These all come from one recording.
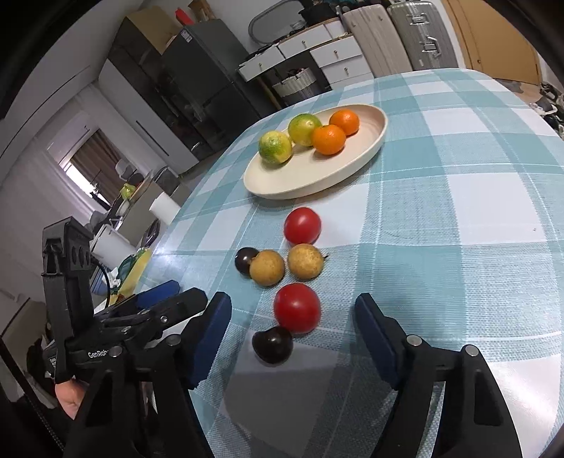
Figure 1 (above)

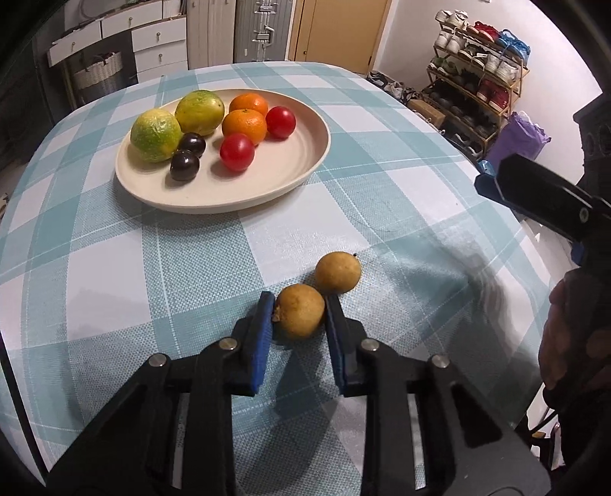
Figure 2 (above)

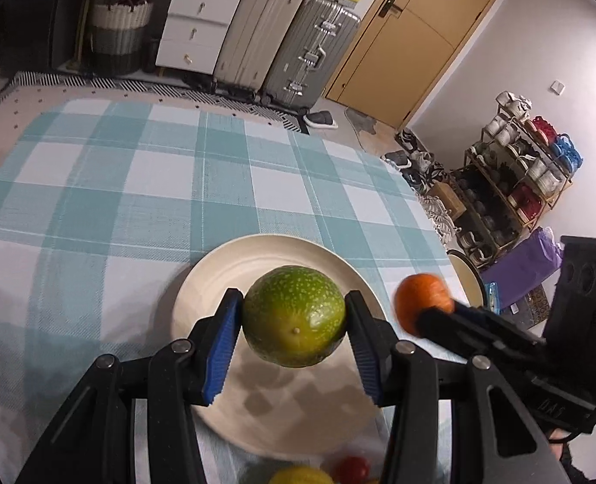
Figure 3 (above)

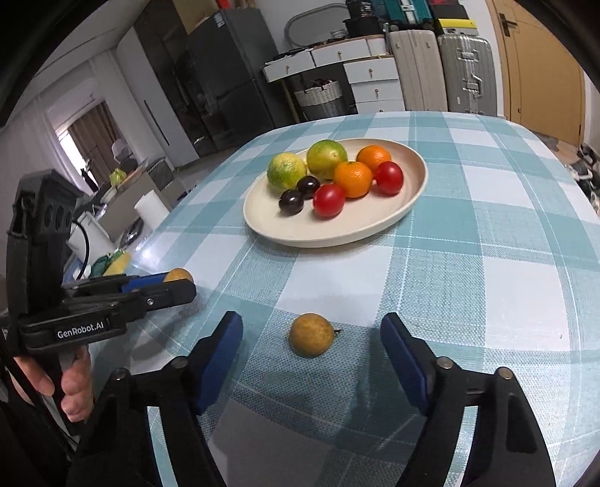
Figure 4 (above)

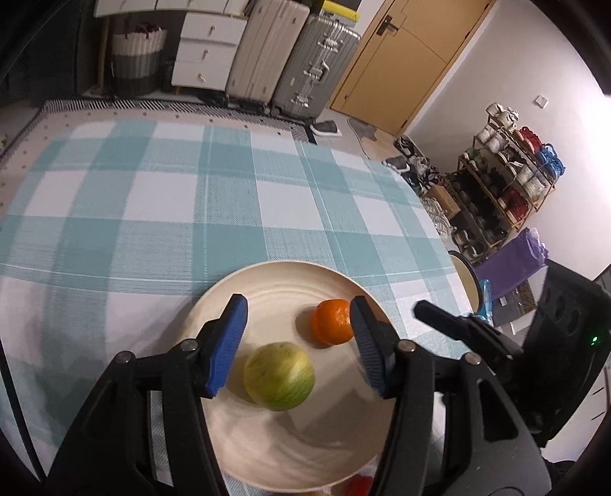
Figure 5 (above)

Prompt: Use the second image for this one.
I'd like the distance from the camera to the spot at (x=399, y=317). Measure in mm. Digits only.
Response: 136

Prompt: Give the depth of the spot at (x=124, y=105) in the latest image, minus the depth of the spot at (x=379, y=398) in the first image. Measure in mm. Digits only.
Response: 813

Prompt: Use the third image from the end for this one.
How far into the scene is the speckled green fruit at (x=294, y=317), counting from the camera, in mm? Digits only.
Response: 98

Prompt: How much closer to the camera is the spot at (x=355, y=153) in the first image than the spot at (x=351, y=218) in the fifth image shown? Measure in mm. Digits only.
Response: 95

